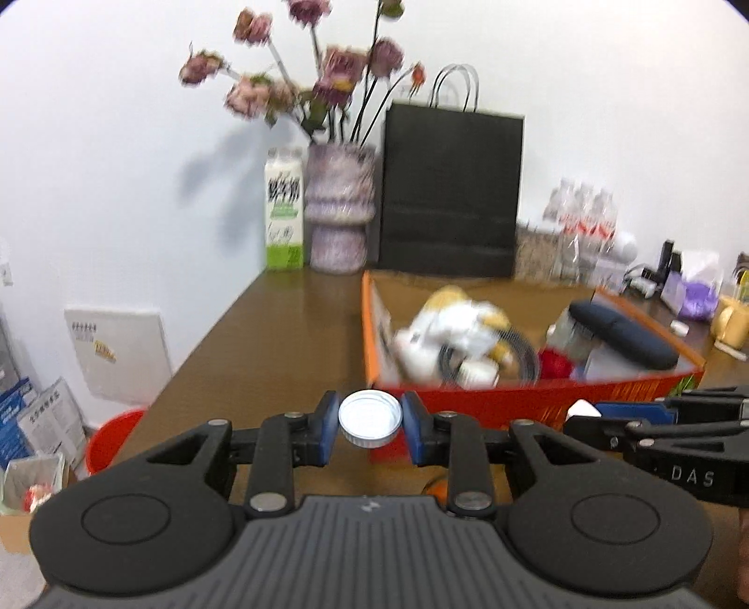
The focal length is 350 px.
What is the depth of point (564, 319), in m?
0.368
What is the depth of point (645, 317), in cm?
32.1
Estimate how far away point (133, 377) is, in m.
0.889
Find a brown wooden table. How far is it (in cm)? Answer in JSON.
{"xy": [281, 337], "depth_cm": 40.7}
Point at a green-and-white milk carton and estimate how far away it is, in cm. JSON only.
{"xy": [283, 213], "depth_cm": 62.4}
